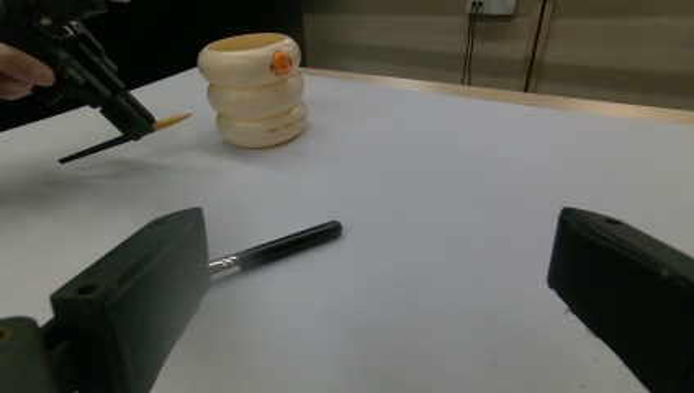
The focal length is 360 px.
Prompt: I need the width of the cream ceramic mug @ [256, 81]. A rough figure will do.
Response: 10 centimetres

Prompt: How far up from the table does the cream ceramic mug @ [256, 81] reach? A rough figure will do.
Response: 10 centimetres

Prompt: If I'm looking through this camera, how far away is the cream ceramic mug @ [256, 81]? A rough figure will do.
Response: 33 centimetres

